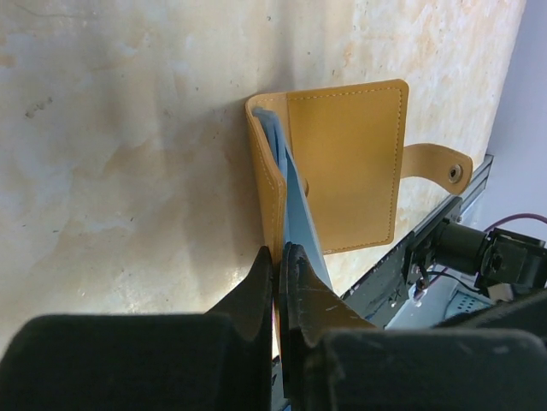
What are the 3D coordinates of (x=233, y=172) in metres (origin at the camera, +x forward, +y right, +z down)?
(0.184, -0.020, -0.016)

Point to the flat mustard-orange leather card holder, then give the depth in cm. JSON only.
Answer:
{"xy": [343, 163], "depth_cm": 20.9}

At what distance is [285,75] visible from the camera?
191mm

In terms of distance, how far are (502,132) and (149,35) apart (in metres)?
0.738

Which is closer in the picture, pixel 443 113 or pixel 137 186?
pixel 137 186

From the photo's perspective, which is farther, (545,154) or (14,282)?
(545,154)

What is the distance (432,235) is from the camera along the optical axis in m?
0.489

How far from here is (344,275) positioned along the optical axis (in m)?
0.330

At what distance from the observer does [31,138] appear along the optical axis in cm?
11.2

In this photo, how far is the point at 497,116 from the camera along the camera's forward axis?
0.682 meters

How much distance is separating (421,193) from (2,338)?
0.412 metres

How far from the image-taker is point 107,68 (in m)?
0.123

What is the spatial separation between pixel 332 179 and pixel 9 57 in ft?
0.512

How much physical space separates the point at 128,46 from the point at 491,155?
75.5 centimetres

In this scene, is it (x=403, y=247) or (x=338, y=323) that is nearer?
(x=338, y=323)

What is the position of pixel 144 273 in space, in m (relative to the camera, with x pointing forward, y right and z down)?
(0.161, -0.056, 0.029)

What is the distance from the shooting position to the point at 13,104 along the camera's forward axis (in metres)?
0.106

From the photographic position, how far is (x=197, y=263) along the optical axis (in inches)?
7.24
